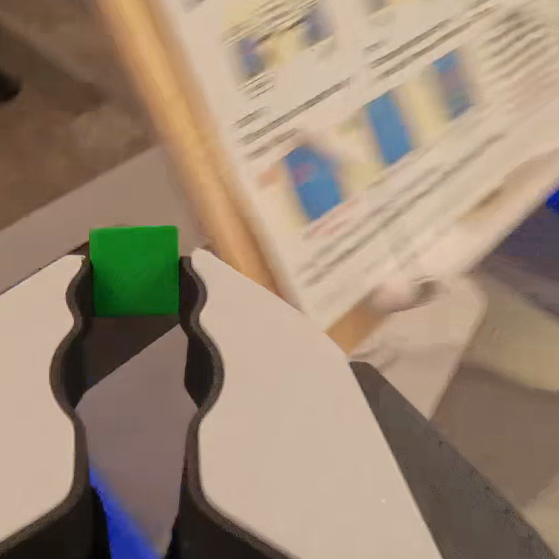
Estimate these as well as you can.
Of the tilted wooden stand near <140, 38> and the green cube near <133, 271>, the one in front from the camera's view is the green cube.
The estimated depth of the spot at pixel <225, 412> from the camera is 83 millimeters.
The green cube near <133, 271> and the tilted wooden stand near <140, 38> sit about 117 millimeters from each other.
